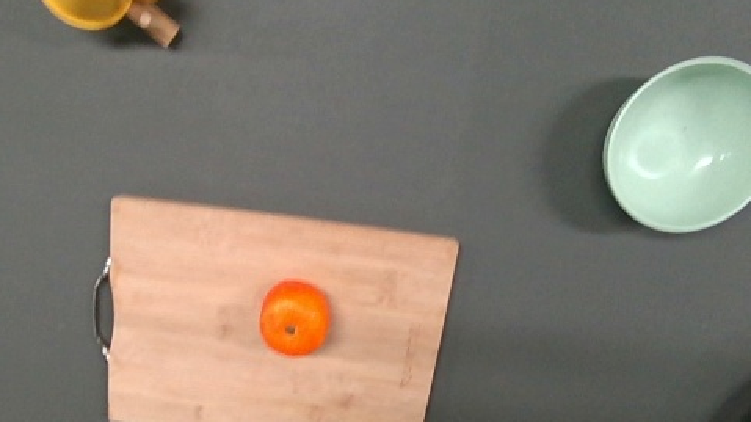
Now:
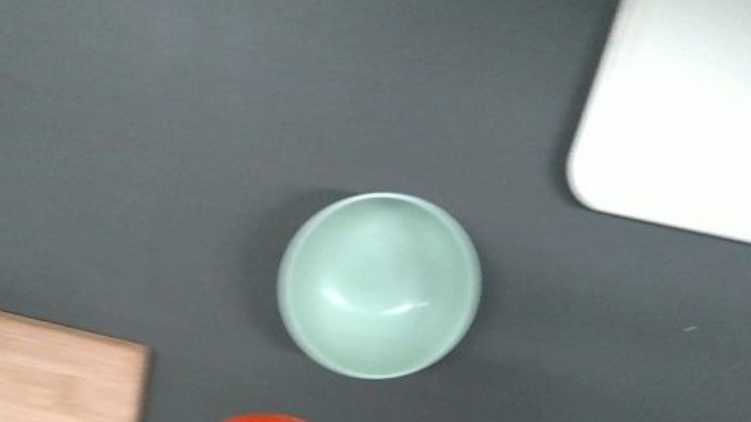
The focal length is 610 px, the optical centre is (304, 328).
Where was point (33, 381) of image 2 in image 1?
[361, 280]
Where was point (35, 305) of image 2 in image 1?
[359, 213]
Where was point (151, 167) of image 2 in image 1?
[467, 78]
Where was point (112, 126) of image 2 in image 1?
[435, 47]
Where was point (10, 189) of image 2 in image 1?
[344, 112]
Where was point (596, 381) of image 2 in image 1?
out of view
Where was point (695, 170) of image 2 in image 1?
out of view
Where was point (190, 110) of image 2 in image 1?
[503, 25]
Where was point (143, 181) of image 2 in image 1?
[460, 92]
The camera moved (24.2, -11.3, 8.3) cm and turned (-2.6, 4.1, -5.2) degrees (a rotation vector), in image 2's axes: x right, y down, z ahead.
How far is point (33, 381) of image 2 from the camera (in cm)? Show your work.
In image 1: (361, 280)
Lens distortion: small
Corrected for the turn = (361, 280) rotated by (2.6, -4.1, 5.2) degrees = (323, 256)
Disparity in x = 323 − 33 = 290 px
Pixels from centre = 323 − 304 = 19 px
Depth = (focal length × move right − pixels from centre × move ahead) / disparity = (610 × 24.2 − 19 × 8.3) / 290 = (14762 − 157.7) / 290 = 14604.3 / 290 = 50.4 cm
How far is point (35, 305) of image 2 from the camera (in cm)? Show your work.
In image 1: (359, 213)
Lens distortion: small
Corrected for the turn = (359, 213) rotated by (2.6, -4.1, 5.2) degrees = (327, 188)
Disparity in x = 327 − 35 = 292 px
Pixels from centre = 327 − 304 = 23 px
Depth = (focal length × move right − pixels from centre × move ahead) / disparity = (610 × 24.2 − 23 × 8.3) / 292 = (14762 − 190.9) / 292 = 14571.1 / 292 = 49.9 cm
